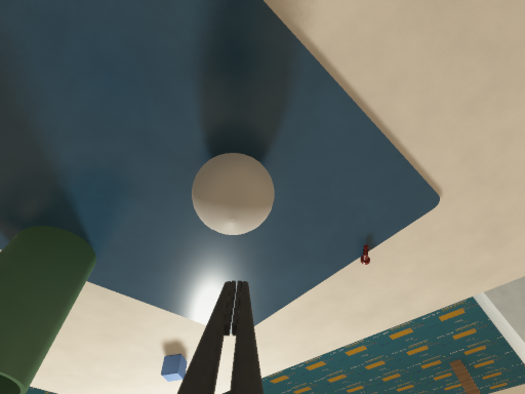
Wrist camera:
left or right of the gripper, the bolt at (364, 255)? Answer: Pretty sure it's right.
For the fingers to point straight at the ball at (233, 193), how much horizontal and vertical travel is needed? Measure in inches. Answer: Adjust 0.2 in to the left and 1.3 in up.
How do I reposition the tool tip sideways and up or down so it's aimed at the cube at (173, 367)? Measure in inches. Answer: Approximately 4.2 in to the left and 9.7 in down.
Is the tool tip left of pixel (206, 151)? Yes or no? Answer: no
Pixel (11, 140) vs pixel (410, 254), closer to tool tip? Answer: Pixel (11, 140) — that one's closer.
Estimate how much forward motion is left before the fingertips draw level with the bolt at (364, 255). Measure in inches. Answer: Still 5.4 in.
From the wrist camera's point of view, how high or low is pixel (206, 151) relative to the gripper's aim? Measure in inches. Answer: Around 2.1 in up, I think.
